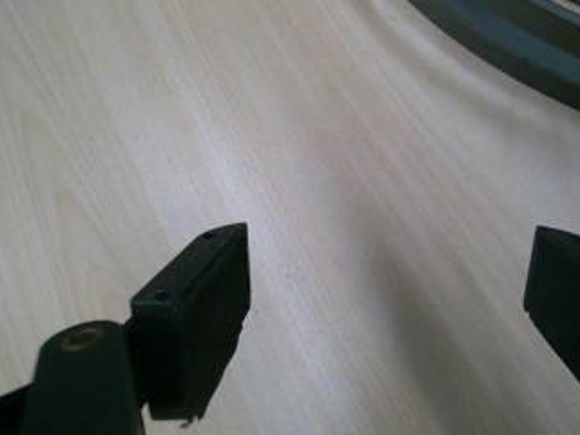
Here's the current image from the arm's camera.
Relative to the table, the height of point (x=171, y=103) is 0.000m.
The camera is 0.146m above the table.
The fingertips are 0.034m off the table.
